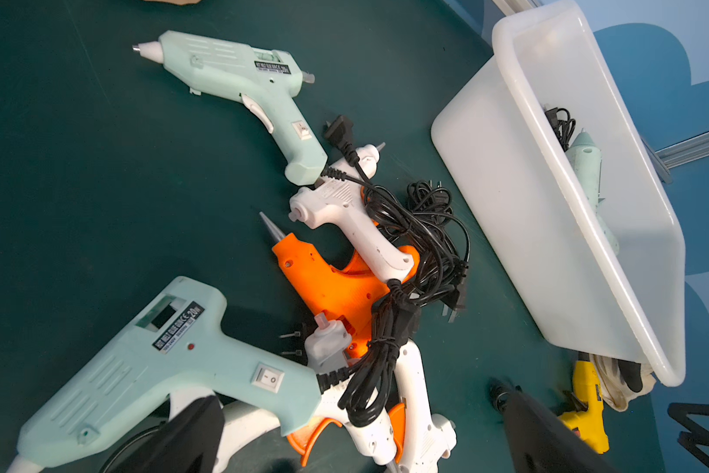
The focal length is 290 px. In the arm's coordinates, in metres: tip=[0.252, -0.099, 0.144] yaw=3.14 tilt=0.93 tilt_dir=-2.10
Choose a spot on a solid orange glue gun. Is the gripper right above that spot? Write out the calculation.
Solid orange glue gun: at (335, 292)
Going straight down, the gripper lands at: (284, 370)
Error right in the picture ≈ 0.042 m
Error up in the picture ≈ 0.043 m
Picture right, in the arm's axes = (cos(yaw), sin(yaw)) = (cos(3.14), sin(3.14)) = (-1.000, 0.002)
Picture up, in the arm's axes = (-sin(yaw), cos(yaw)) = (-0.002, -1.000)
Move = error right × picture right + error up × picture up = 0.042 × (-1.000, 0.002) + 0.043 × (-0.002, -1.000) = (-0.042, -0.043) m
New position = tip + move = (0.252, -0.099) + (-0.042, -0.043) = (0.210, -0.142) m
Distance to move = √((-0.042)² + (-0.043)²) = 0.060 m
Lined up (within 0.02 m)? 0.060 ≥ 0.02, so no
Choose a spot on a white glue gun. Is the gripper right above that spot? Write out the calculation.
White glue gun: at (332, 204)
Going straight down, the gripper lands at: (284, 370)
Error right in the picture ≈ 0.036 m
Error up in the picture ≈ 0.105 m
Picture right, in the arm's axes = (cos(yaw), sin(yaw)) = (cos(3.14), sin(3.14)) = (-1.000, 0.002)
Picture up, in the arm's axes = (-sin(yaw), cos(yaw)) = (-0.002, -1.000)
Move = error right × picture right + error up × picture up = 0.036 × (-1.000, 0.002) + 0.105 × (-0.002, -1.000) = (-0.036, -0.105) m
New position = tip + move = (0.252, -0.099) + (-0.036, -0.105) = (0.216, -0.204) m
Distance to move = √((-0.036)² + (-0.105)²) = 0.111 m
Lined up (within 0.02 m)? 0.111 ≥ 0.02, so no
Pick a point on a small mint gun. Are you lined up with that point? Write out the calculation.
Small mint gun: at (254, 77)
Going straight down, the gripper lands at: (284, 370)
Error right in the picture ≈ -0.030 m
Error up in the picture ≈ 0.184 m
Picture right, in the arm's axes = (cos(yaw), sin(yaw)) = (cos(3.14), sin(3.14)) = (-1.000, 0.002)
Picture up, in the arm's axes = (-sin(yaw), cos(yaw)) = (-0.002, -1.000)
Move = error right × picture right + error up × picture up = -0.030 × (-1.000, 0.002) + 0.184 × (-0.002, -1.000) = (0.030, -0.184) m
New position = tip + move = (0.252, -0.099) + (0.030, -0.184) = (0.282, -0.283) m
Distance to move = √(0.030² + (-0.184)²) = 0.186 m
Lined up (within 0.02 m)? 0.186 ≥ 0.02, so no
